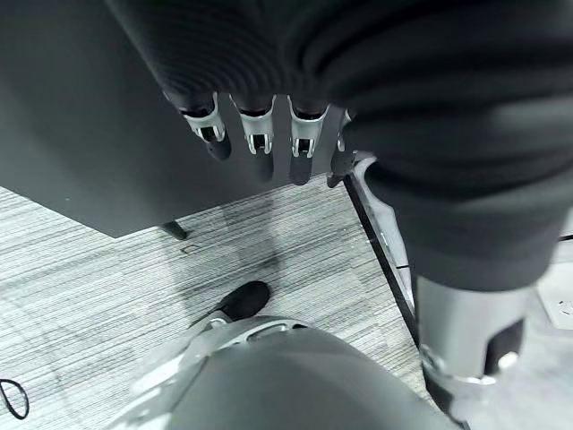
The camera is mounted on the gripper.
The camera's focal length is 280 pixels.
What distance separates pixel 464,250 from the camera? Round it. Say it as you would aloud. seven centimetres
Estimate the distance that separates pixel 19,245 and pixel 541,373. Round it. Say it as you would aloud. one hundred three centimetres
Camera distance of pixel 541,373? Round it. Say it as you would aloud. forty-two centimetres
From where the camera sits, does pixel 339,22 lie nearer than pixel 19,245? yes
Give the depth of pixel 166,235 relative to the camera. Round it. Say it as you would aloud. sixty-seven centimetres
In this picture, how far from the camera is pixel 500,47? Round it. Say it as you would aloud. five centimetres
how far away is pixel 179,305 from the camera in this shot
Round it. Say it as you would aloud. sixty-four centimetres
